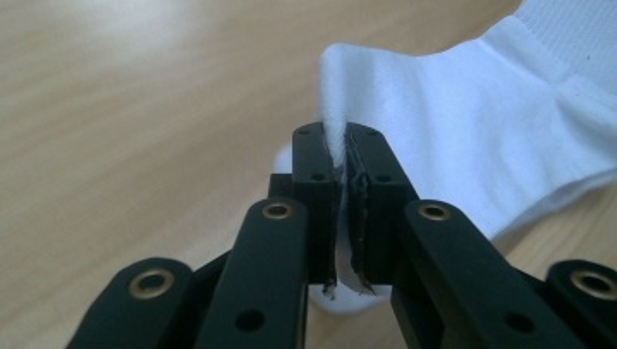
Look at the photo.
Q: distance between the point at [110, 274] and the point at [458, 238], in cm?
My estimate is 14.9 cm.
Q: distance between the point at [198, 184] and the point at [188, 193], in cm?
My estimate is 0.6 cm.
Q: distance between the point at [28, 31] and the point at [128, 105], in cm?
My estimate is 9.2 cm.
More than 30 cm between the camera and the point at [110, 274]?
no
How far is the point at [267, 73] from where the picture was taken, in cm?
Around 22.2 cm.
Determine whether the point at [28, 31] or the point at [188, 193] is closer to the camera.
It's the point at [188, 193].
